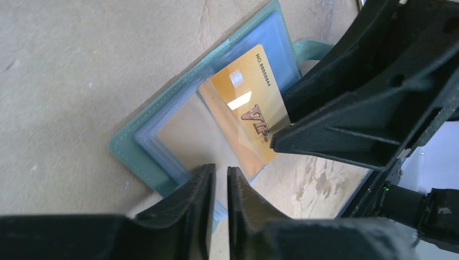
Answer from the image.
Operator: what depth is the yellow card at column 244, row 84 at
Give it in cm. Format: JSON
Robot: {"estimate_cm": 16.1}
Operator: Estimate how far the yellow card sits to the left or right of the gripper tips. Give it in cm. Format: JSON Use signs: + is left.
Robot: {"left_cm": -1.5}
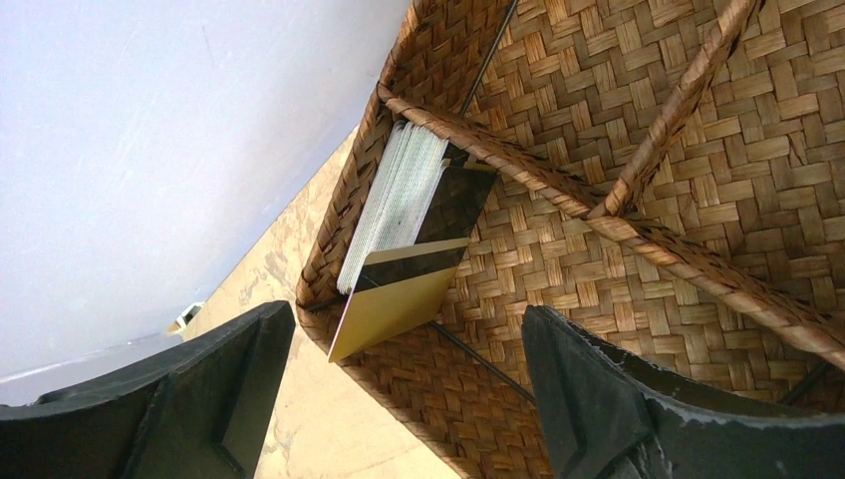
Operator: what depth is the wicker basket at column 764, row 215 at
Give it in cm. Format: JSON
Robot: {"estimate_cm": 16.8}
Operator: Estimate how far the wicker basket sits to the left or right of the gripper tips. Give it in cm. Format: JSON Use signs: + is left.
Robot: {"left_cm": -14.1}
